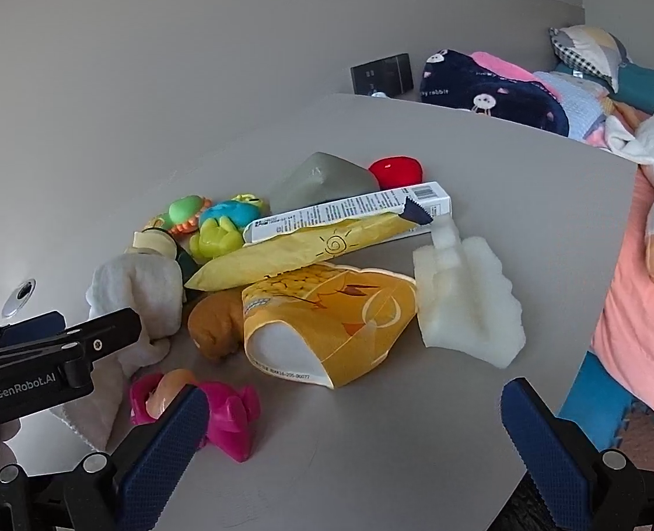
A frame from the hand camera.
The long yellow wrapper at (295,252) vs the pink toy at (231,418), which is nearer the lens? the pink toy
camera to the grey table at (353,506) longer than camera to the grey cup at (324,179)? nope
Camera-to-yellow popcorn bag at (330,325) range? approximately 0.150 metres
